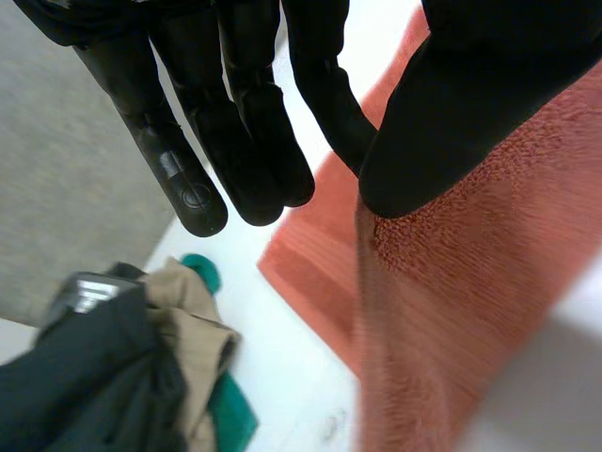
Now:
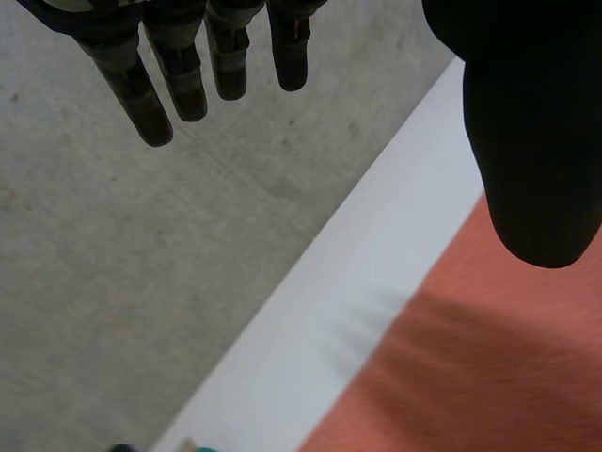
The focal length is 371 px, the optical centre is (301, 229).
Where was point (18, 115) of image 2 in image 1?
out of view
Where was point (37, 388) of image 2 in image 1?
[19, 247]
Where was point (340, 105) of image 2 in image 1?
out of view
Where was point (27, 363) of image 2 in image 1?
[3, 226]
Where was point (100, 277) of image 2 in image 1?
[52, 144]
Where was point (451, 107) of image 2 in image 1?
out of view
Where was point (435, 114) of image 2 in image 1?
out of view
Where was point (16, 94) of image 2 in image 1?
out of view
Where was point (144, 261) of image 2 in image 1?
[92, 126]
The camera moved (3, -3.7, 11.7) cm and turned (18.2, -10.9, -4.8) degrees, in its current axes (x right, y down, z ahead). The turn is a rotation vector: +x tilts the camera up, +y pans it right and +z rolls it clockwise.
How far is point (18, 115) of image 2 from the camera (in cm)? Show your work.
In image 1: out of view, so can't triangulate
Depth ≈ 53.1 cm
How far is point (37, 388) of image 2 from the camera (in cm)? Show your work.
In image 1: (19, 247)
Lens distortion: small
Without the rotation = (19, 247) rotated by (-18.2, 10.9, 4.8) degrees = (101, 342)
Parallax in x = 101 − 37 = 64 px
Pixels from centre = 101 − 301 = -200 px
Depth = (focal length × move right − pixels from centre × move ahead) / parallax = (371 × 3 − (-200) × 11.7) / 64 = (1113 − (-2340)) / 64 = 3453 / 64 = 54.0 cm
